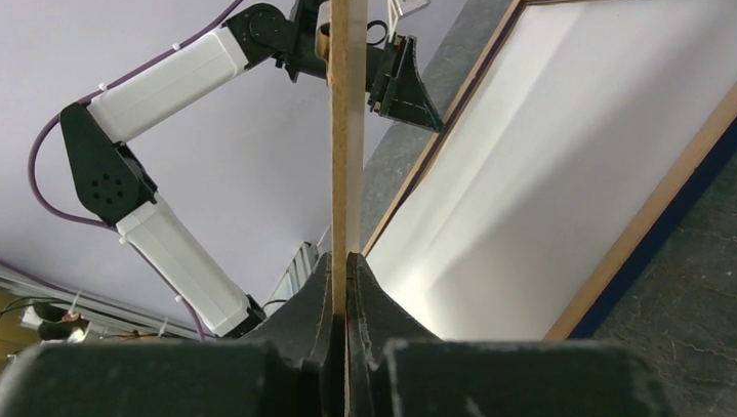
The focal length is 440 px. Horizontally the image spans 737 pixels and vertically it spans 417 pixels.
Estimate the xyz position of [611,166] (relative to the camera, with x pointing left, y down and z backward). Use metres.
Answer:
(-0.193, -0.033, -0.361)

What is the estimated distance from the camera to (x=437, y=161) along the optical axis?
1.949 feet

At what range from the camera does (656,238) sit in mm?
300

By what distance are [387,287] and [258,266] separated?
434mm

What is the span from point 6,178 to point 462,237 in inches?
30.32

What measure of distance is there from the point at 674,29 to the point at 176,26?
668 millimetres

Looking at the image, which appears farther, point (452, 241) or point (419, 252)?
point (419, 252)

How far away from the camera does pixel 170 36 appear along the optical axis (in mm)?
704

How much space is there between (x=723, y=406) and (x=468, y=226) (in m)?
0.268

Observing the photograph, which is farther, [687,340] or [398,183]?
[398,183]

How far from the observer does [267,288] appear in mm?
945

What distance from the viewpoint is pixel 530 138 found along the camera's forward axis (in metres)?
0.456

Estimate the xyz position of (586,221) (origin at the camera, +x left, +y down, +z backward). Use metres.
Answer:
(-0.173, 0.011, -0.359)

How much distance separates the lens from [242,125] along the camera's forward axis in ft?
2.592

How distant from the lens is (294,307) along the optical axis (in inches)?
3.69

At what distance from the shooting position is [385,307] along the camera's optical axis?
0.094m

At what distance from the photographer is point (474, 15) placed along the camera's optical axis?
0.689 m

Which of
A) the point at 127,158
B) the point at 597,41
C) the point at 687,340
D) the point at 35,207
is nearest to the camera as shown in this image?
the point at 687,340

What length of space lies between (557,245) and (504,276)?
0.185 feet

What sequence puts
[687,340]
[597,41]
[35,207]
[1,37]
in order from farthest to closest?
1. [35,207]
2. [1,37]
3. [597,41]
4. [687,340]

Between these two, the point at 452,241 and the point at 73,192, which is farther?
the point at 73,192

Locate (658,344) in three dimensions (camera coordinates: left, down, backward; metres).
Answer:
(-0.179, 0.084, -0.280)

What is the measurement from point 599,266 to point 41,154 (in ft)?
2.752
